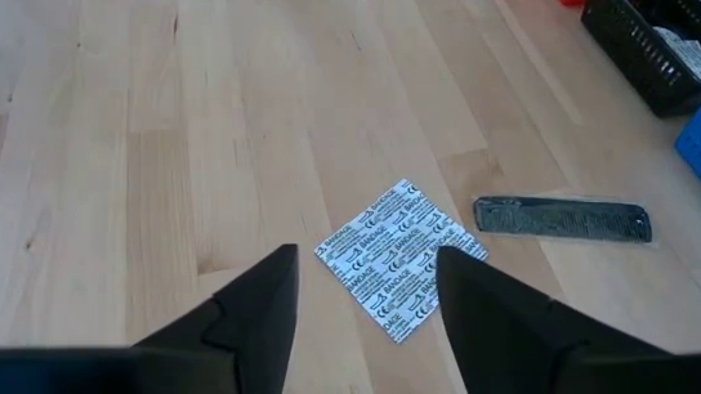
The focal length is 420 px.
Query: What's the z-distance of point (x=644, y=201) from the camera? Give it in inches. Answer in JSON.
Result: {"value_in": 13}
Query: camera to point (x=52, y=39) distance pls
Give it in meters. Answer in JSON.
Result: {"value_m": 0.37}
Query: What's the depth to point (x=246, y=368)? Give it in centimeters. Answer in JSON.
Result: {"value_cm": 6}
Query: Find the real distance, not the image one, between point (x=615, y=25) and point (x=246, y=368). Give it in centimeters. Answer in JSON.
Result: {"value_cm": 44}
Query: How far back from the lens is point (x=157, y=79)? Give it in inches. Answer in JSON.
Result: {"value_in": 14}
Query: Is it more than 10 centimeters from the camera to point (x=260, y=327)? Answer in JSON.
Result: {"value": false}
